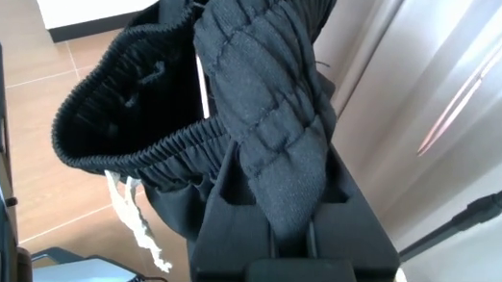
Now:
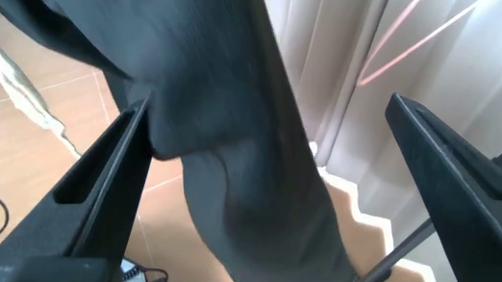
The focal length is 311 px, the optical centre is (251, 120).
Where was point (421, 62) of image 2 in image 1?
[415, 84]
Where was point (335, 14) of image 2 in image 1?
[333, 30]
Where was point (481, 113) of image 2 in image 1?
[466, 135]
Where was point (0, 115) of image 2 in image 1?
out of view
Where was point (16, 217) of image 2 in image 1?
out of view
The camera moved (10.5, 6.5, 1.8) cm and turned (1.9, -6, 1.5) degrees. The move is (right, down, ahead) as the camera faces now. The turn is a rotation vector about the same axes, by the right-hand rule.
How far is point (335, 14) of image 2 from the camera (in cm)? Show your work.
Same point in image 1: (333, 30)
Lens distortion: small
Corrected for the turn = (333, 30) rotated by (-1.9, 6, -1.5) degrees = (366, 36)
Shift in x = 366 − 335 = 31 px
Pixels from centre = 366 − 251 = 115 px
Depth = (focal length × move right − pixels from centre × move ahead) ÷ shift = (311 × 10.5 − 115 × 1.8) ÷ 31 = (3265.5 − 207) ÷ 31 = 3058.5 ÷ 31 = 98.7 cm
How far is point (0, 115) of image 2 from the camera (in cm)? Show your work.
Same point in image 1: out of view, so can't triangulate
Depth by eye ≈ 143.7 cm
